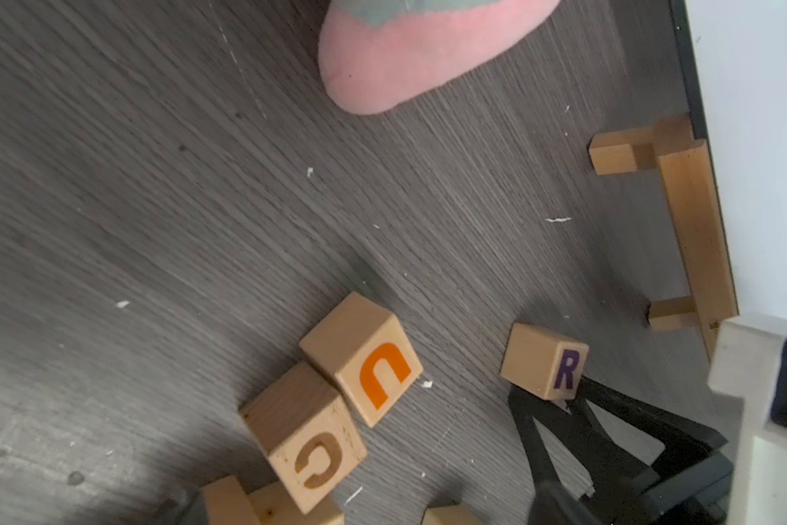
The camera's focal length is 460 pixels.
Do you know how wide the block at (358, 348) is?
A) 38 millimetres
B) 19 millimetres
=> A) 38 millimetres
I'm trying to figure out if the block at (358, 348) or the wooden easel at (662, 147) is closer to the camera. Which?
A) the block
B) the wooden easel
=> A) the block
